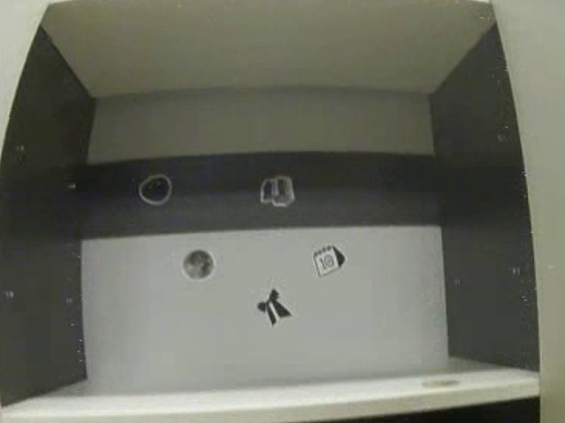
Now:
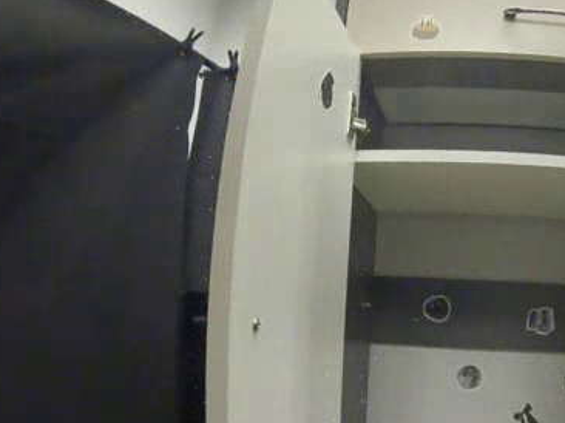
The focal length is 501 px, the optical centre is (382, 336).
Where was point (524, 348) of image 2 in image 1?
[261, 225]
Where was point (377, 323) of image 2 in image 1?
[86, 213]
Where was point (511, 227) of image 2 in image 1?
[241, 98]
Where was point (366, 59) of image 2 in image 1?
out of view
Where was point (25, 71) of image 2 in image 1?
out of view
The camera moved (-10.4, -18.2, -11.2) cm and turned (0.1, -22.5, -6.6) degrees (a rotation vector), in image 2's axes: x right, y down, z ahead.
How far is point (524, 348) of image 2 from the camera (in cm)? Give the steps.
In image 1: (261, 225)
Lens distortion: too large to triangulate
Depth ≈ 72.9 cm
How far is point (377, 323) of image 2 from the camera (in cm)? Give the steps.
In image 1: (86, 213)
Lens distortion: too large to triangulate
Depth ≈ 75.5 cm
